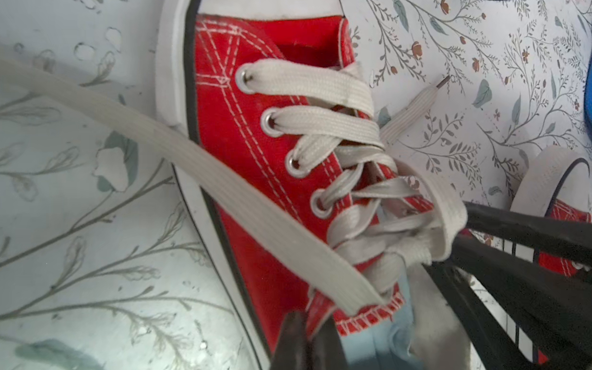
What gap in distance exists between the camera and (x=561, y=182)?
261mm

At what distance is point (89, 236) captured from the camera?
121 mm

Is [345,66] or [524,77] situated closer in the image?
[345,66]

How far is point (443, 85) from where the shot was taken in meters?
0.218

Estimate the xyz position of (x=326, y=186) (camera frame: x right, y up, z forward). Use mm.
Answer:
(12, 0, 124)

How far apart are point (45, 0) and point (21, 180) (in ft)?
0.191

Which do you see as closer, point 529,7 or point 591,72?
point 529,7

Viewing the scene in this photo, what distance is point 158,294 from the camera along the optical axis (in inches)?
5.27

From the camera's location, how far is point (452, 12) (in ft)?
0.730

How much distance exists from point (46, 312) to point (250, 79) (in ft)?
0.326

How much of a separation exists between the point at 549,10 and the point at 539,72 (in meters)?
0.074

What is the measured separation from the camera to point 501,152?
10.10 inches

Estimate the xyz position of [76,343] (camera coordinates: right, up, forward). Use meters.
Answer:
(-0.074, -0.050, 0.122)

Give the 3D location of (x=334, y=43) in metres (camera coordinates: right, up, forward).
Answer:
(0.018, 0.062, 0.143)

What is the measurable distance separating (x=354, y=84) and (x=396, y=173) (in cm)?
3.9

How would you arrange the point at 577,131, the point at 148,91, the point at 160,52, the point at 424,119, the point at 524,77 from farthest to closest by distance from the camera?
the point at 577,131, the point at 524,77, the point at 424,119, the point at 148,91, the point at 160,52

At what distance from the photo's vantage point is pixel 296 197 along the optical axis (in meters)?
0.121

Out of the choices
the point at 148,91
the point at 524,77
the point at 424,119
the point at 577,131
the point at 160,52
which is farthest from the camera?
the point at 577,131

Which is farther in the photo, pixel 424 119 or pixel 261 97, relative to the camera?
pixel 424 119

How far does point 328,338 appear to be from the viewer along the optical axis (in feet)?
0.265

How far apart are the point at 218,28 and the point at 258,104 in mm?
29

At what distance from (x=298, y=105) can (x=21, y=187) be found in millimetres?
95

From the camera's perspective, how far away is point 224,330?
14.7 centimetres
